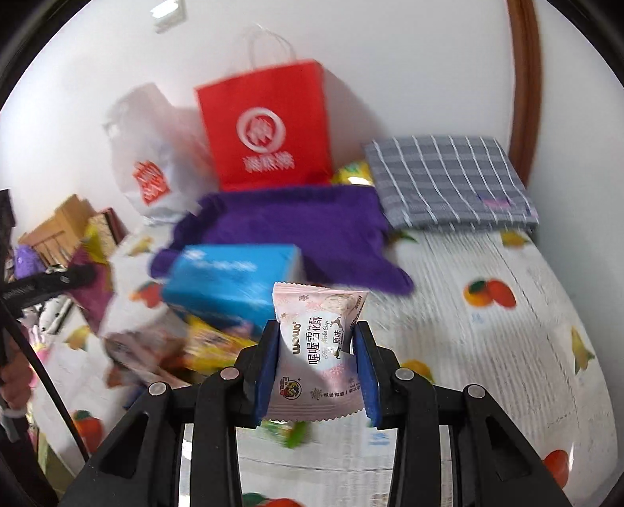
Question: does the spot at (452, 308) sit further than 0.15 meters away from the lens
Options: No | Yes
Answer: Yes

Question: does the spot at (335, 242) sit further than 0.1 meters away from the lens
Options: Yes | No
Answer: Yes

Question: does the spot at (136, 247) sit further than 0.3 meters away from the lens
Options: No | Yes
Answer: Yes

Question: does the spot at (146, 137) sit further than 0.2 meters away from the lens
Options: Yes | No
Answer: Yes

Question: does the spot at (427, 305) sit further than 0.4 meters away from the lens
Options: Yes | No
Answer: No

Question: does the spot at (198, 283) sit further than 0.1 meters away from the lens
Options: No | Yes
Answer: Yes

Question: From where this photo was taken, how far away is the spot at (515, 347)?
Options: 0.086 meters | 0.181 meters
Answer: 0.181 meters

